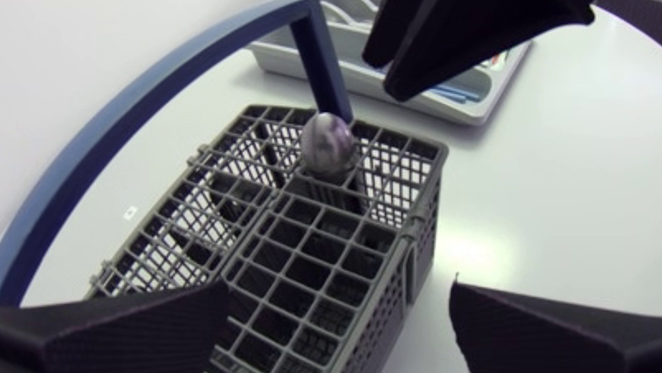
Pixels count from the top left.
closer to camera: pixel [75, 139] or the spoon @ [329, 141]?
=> pixel [75, 139]
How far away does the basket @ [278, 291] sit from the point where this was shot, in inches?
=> 7 inches
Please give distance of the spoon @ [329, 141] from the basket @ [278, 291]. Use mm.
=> 79 millimeters
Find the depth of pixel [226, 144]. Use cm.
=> 25 centimeters
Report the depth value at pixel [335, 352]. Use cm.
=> 14 centimeters
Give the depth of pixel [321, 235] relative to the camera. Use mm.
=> 181 millimeters
